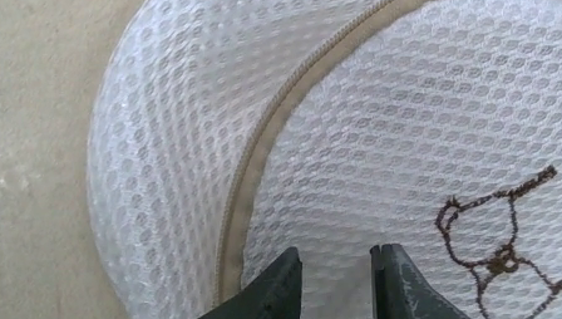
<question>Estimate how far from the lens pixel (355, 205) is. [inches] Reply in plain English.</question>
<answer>Pixel (355, 205) lies at roughly 5.6 inches from the camera.</answer>
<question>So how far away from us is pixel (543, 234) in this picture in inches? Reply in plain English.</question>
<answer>From the viewpoint of this photo, pixel (543, 234) is 5.9 inches away.</answer>
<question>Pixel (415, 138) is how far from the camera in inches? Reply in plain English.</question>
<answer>Pixel (415, 138) is at a depth of 5.5 inches.</answer>
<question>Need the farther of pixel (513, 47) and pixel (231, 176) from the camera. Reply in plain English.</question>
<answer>Looking at pixel (513, 47) and pixel (231, 176), the one further back is pixel (231, 176).</answer>
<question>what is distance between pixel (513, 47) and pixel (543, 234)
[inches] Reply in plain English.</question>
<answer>The vector from pixel (513, 47) to pixel (543, 234) has a length of 2.3 inches.</answer>
